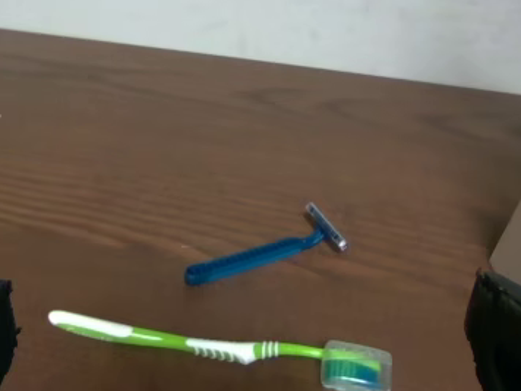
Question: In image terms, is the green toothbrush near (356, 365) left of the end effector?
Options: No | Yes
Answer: No

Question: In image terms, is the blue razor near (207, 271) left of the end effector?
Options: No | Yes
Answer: Yes

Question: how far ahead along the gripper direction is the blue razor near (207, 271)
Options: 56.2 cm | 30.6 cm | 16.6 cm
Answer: 16.6 cm

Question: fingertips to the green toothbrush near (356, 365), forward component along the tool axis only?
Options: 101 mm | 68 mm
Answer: 101 mm

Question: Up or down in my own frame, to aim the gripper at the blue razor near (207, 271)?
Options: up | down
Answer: down

